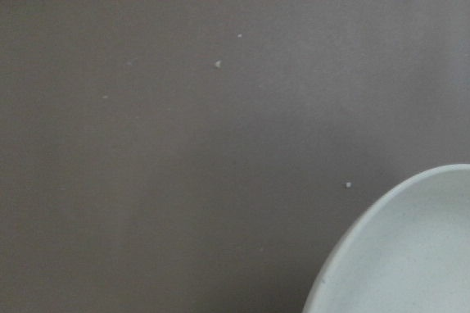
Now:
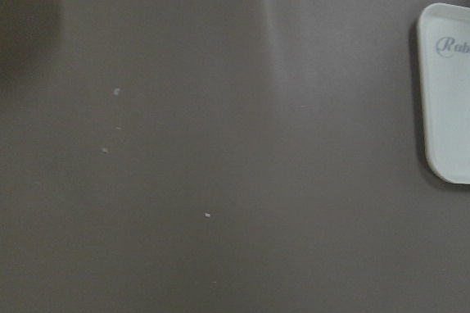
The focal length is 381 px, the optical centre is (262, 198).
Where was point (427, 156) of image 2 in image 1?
out of view
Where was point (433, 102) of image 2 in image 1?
out of view
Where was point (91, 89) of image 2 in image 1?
out of view
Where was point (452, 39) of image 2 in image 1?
out of view
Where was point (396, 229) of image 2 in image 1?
out of view
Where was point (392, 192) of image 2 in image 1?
out of view
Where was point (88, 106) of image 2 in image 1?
out of view
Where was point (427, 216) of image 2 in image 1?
out of view
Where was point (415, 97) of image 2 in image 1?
out of view
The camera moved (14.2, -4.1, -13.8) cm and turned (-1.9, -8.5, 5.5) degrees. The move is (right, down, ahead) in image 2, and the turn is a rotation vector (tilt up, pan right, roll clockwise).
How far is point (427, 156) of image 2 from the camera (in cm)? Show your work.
In image 1: out of view, so can't triangulate
Estimated depth: about 43.5 cm
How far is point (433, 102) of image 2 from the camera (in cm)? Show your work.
In image 1: out of view, so can't triangulate
Estimated depth: about 44.5 cm
